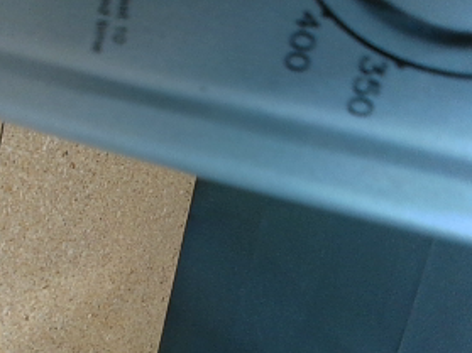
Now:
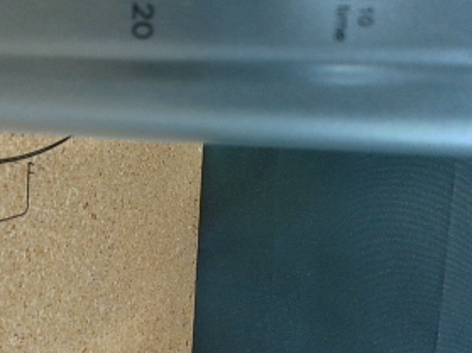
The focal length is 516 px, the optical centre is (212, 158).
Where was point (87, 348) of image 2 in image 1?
[48, 286]
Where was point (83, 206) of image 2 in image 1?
[62, 154]
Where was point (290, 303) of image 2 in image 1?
[265, 282]
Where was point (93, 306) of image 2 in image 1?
[61, 248]
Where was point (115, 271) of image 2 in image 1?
[90, 220]
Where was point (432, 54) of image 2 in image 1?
[170, 79]
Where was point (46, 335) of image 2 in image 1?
[5, 266]
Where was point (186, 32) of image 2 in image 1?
out of view
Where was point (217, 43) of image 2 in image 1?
[0, 33]
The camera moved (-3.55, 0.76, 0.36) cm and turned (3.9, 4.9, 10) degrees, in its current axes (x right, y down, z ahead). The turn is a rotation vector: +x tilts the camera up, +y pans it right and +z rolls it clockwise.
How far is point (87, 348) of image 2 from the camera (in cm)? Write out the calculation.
Same point in image 1: (48, 286)
Lens distortion: small
With the camera's turn undone = (48, 286) rotated by (-3.9, -4.9, -10) degrees = (24, 360)
Shift in x = 24 − 87 = -63 px
Pixels from centre = 24 − 212 = -188 px
Depth = (focal length × move right − pixels from centre × move ahead) ÷ shift = (516 × (-3.55) − (-188) × 0.36) ÷ (-63) = (-1831.8 − (-67.68)) ÷ (-63) = -1764.12 ÷ (-63) = 28.0 cm
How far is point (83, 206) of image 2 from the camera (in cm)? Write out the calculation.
Same point in image 1: (62, 154)
Lens distortion: small
With the camera's turn undone = (62, 154) rotated by (-3.9, -4.9, -10) degrees = (17, 220)
Shift in x = 17 − 83 = -66 px
Pixels from centre = 17 − 212 = -195 px
Depth = (focal length × move right − pixels from centre × move ahead) ÷ shift = (516 × (-3.55) − (-195) × 0.36) ÷ (-66) = (-1831.8 − (-70.2)) ÷ (-66) = -1761.6 ÷ (-66) = 26.7 cm
